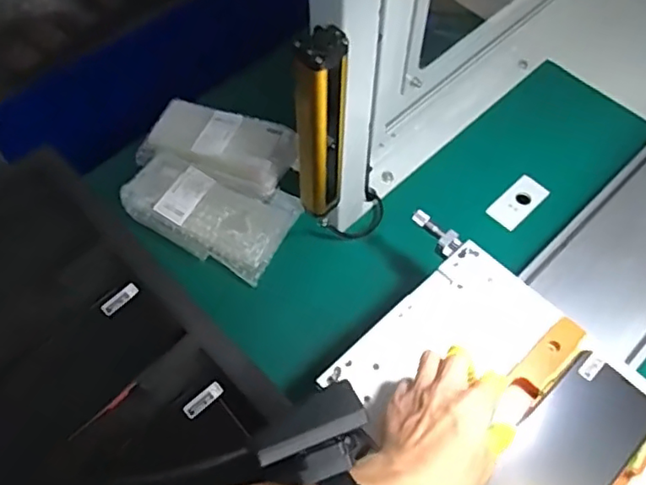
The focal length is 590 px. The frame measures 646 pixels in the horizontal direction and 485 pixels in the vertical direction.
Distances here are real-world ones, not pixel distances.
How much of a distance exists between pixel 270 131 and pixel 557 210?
1.149 ft

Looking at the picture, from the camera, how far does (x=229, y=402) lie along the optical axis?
427 mm

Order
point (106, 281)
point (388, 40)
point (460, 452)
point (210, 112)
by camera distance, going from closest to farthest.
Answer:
point (460, 452)
point (106, 281)
point (388, 40)
point (210, 112)

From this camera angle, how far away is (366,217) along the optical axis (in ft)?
2.295

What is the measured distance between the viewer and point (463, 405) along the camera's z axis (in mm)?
392

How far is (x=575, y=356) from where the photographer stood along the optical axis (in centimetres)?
47.8

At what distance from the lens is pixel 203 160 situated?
682mm

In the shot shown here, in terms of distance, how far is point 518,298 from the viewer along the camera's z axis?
517mm

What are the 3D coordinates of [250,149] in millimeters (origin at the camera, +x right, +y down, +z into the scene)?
(-85, -109, 687)

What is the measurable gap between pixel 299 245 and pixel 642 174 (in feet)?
1.218

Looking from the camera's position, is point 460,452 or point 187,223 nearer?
point 460,452

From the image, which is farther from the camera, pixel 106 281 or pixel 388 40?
pixel 388 40

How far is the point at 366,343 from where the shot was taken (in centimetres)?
50.9

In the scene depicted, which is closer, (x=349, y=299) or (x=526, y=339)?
(x=526, y=339)

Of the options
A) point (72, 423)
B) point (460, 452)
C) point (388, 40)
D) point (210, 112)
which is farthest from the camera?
point (210, 112)

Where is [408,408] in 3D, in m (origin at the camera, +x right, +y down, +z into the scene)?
(0.059, 0.115, 0.408)

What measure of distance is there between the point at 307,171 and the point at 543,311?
0.234 m

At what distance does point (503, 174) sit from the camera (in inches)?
28.23

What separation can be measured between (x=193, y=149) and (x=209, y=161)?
24 millimetres

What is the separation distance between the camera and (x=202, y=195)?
0.661 m

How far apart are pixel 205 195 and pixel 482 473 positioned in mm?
419

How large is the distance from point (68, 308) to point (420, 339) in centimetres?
28.9

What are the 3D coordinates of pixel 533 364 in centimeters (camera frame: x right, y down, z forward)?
(17.1, 9.9, 48.0)
